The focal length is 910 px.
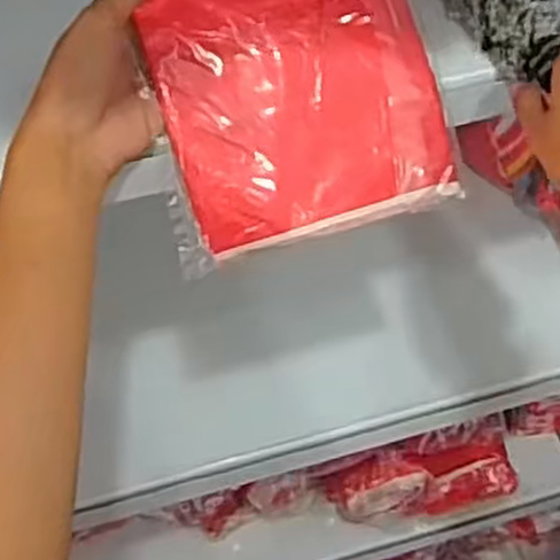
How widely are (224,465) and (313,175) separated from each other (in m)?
0.352

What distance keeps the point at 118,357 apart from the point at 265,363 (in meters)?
0.131

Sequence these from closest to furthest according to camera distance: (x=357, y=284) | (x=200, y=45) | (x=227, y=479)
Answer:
(x=200, y=45) < (x=227, y=479) < (x=357, y=284)

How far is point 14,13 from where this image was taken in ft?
1.912

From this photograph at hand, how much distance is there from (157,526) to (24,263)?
2.388 feet

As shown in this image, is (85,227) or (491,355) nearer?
(85,227)

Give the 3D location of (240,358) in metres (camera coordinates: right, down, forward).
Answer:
(-0.036, 0.071, 0.830)

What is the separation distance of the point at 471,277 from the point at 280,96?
0.418 meters

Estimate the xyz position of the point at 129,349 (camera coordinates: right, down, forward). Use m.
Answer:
(-0.135, 0.061, 0.816)

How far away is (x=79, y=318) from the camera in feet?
1.404

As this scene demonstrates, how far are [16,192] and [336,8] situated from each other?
0.648 feet

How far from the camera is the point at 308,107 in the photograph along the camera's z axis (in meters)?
0.491

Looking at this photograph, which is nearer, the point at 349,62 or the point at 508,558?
the point at 349,62

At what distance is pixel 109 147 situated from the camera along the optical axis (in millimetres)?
460

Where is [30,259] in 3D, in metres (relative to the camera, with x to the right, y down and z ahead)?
(-0.116, -0.010, 0.421)

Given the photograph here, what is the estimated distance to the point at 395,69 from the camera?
499mm

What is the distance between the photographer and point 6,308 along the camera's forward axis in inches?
16.07

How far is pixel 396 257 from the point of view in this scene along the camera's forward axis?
2.841ft

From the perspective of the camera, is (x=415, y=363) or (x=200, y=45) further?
(x=415, y=363)

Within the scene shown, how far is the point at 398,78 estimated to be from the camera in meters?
0.499

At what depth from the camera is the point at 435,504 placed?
40.29 inches

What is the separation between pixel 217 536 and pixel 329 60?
71.2 cm

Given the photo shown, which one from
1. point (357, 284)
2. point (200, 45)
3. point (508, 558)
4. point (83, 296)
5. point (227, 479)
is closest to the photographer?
point (83, 296)
